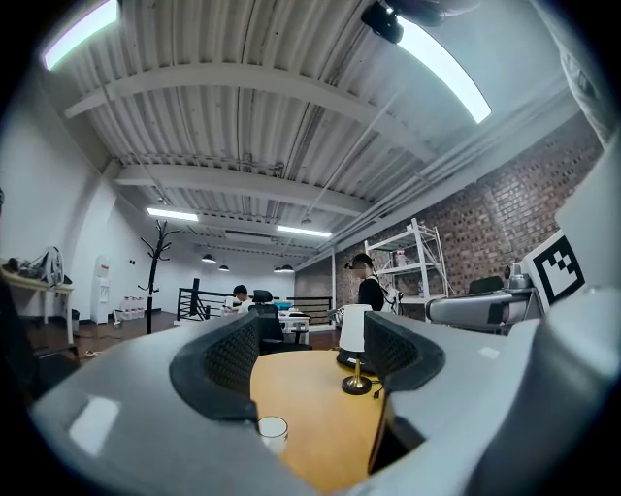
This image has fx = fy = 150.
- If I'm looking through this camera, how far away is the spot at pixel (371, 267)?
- about 130.4 cm
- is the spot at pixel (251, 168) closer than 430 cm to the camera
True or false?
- true
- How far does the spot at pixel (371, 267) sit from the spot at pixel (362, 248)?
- about 215.7 cm
